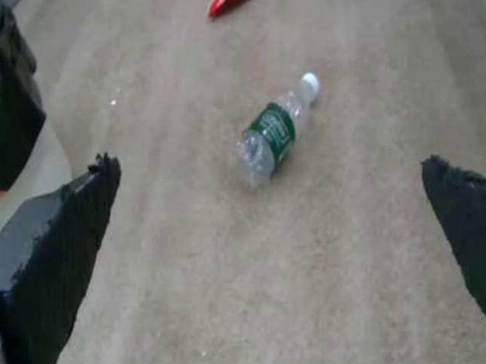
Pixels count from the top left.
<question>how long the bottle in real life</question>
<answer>176 millimetres</answer>
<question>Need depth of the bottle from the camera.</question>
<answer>519 millimetres</answer>
